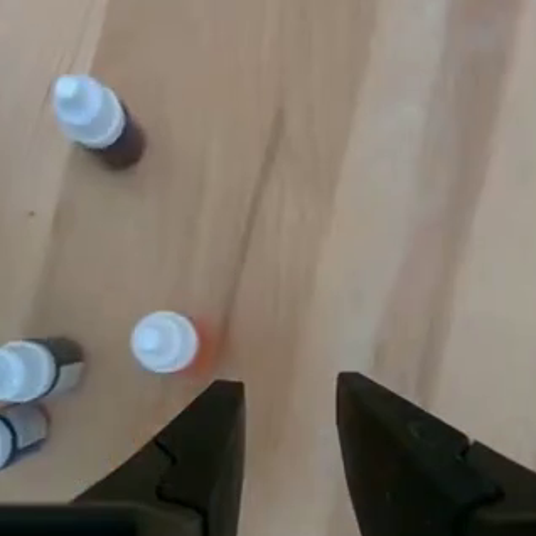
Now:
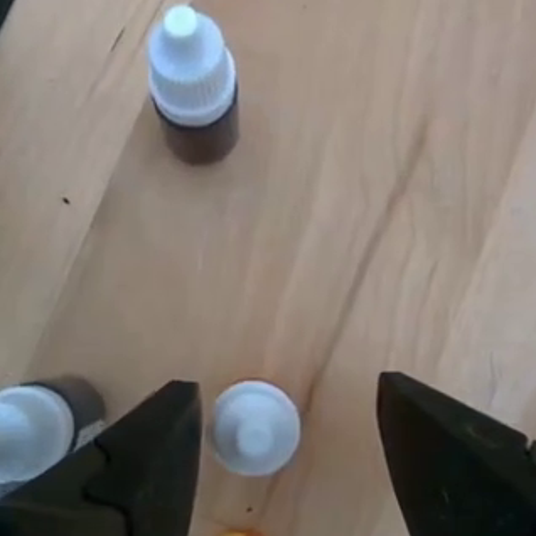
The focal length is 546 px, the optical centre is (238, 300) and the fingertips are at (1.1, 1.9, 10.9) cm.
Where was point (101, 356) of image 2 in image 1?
[76, 315]
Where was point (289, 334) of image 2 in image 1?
[205, 274]
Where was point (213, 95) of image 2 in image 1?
[105, 127]
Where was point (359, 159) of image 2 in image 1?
[236, 142]
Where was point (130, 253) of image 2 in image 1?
[83, 241]
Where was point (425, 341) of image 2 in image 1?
[304, 261]
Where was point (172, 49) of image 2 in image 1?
[68, 105]
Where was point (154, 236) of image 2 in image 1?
[97, 226]
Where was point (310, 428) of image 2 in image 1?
[229, 333]
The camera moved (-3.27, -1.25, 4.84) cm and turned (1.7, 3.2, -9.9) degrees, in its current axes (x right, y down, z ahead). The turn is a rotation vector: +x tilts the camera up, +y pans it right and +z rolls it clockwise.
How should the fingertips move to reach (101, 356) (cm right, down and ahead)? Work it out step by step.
In image 1: (76, 315)
Lens distortion: small
Without the rotation = (76, 315) rotated by (-1.7, -3.2, 9.9) degrees = (41, 300)
Shift in x = 41 − 101 = -60 px
Pixels from centre = 41 − 238 = -197 px
Depth = (focal length × move right − pixels from centre × move ahead) ÷ shift = (546 × (-3.27) − (-197) × 4.84) ÷ (-60) = (-1785.42 − (-953.48)) ÷ (-60) = -831.94 ÷ (-60) = 13.9 cm
Right of the camera = (x − centre x) × depth ÷ focal length = (101 − 238) × 13.9 ÷ 546 = -3.5 cm
Down from the camera = (y − centre y) × depth ÷ focal length = (356 − 300) × 13.9 ÷ 546 = 1.4 cm
From the fingertips = (right, down, depth) − fingertips = (-3.5, 1.4, 13.9) − (1.1, 1.9, 10.9) = (-4.6, -0.5, 3.0) cm
Between the fingers? no
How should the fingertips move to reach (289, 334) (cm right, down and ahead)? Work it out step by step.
In image 1: (205, 274)
Lens distortion: small
Without the rotation = (205, 274) rotated by (-1.7, -3.2, 9.9) degrees = (178, 282)
Shift in x = 178 − 289 = -111 px
Pixels from centre = 178 − 238 = -60 px
Depth = (focal length × move right − pixels from centre × move ahead) ÷ shift = (546 × (-3.27) − (-60) × 4.84) ÷ (-111) = (-1785.42 − (-290.4)) ÷ (-111) = -1495.02 ÷ (-111) = 13.5 cm
Right of the camera = (x − centre x) × depth ÷ focal length = (289 − 238) × 13.5 ÷ 546 = 1.3 cm
Down from the camera = (y − centre y) × depth ÷ focal length = (334 − 300) × 13.5 ÷ 546 = 0.8 cm
From the fingertips = (right, down, depth) − fingertips = (1.3, 0.8, 13.5) − (1.1, 1.9, 10.9) = (0.2, -1.1, 2.6) cm
Between the fingers? no
